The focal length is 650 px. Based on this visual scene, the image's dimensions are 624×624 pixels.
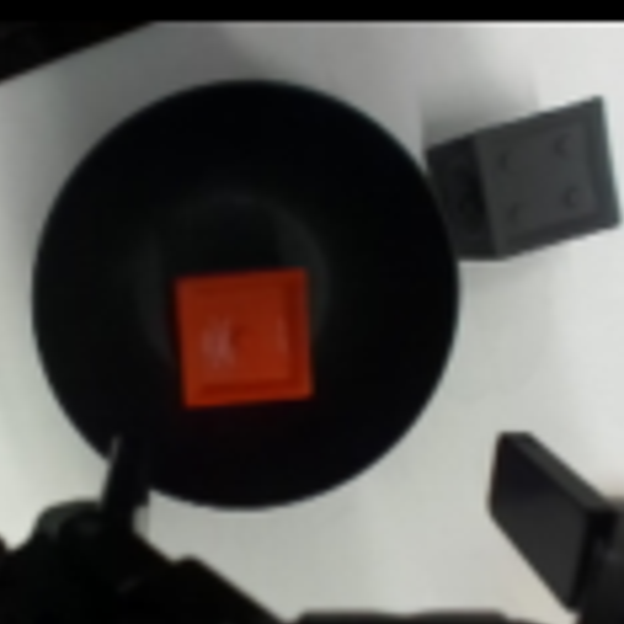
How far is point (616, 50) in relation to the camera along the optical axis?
35.8 cm

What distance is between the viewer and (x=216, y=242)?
0.324 meters

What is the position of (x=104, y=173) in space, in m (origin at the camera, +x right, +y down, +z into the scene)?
(-0.089, -0.060, 0.272)

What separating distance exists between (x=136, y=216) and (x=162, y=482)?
0.130 meters

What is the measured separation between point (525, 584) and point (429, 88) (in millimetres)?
274

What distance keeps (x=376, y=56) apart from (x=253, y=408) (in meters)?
0.184

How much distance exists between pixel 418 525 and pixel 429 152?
7.75 inches

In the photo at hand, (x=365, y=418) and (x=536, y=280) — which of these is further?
(x=536, y=280)

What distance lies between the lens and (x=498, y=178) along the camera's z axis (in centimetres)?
29.8

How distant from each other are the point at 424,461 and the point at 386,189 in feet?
0.495

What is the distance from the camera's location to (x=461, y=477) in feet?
1.190

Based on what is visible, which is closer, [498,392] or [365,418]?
[365,418]

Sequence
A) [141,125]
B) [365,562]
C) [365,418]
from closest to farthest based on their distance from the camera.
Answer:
[141,125], [365,418], [365,562]

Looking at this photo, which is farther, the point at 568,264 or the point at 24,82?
the point at 568,264

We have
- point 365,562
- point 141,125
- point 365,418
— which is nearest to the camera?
point 141,125

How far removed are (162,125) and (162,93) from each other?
52 millimetres

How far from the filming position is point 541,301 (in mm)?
362

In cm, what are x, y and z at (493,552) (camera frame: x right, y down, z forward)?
(10.0, 13.5, 37.0)

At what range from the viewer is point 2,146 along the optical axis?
0.303 m

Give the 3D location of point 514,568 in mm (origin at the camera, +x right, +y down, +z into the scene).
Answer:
(112, 145, 374)

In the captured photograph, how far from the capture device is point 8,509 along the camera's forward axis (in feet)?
1.037

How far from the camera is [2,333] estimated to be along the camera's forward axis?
309 millimetres

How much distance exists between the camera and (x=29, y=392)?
1.029 feet
